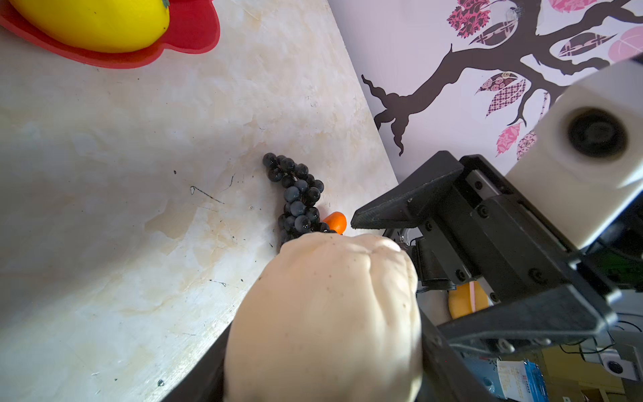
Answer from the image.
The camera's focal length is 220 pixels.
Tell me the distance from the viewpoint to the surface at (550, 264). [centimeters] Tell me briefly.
About 11.4 centimetres from the camera.
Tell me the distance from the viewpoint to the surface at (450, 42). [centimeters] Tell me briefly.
About 54.4 centimetres from the camera.
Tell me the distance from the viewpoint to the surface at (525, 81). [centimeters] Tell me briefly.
About 50.3 centimetres from the camera.
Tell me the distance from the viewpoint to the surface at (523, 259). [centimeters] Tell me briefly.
About 12.5 centimetres from the camera.
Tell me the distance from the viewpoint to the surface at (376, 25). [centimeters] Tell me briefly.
About 60.7 centimetres from the camera.
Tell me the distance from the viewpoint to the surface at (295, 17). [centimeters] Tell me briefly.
About 44.3 centimetres from the camera.
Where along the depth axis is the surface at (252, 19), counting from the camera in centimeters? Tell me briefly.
Close to 34.5 centimetres.
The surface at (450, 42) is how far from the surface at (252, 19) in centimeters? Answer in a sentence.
I get 46.9 centimetres.
